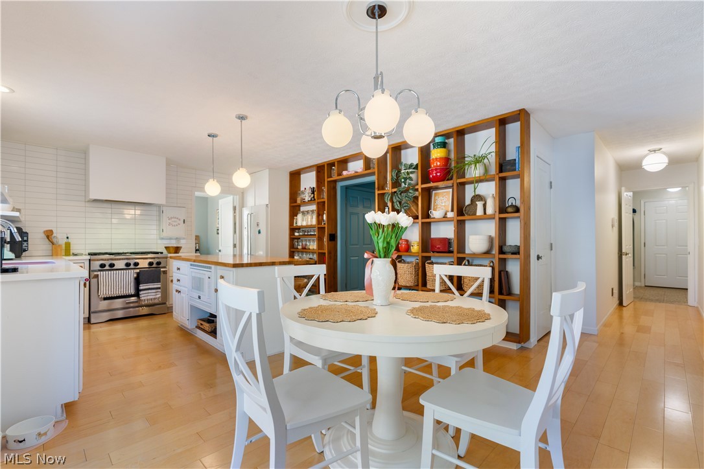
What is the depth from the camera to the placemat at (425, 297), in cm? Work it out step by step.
Edges: (394, 296), (455, 297)
Real span across the view ≈ 39.7 cm
Span in pixels = √((455 - 394)² + (297 - 296)²) = 61 px
Focal length ≈ 310 px
Depth = focal length · real span / span in pixels = 310 · 39.7 / 61 = 201.8 cm
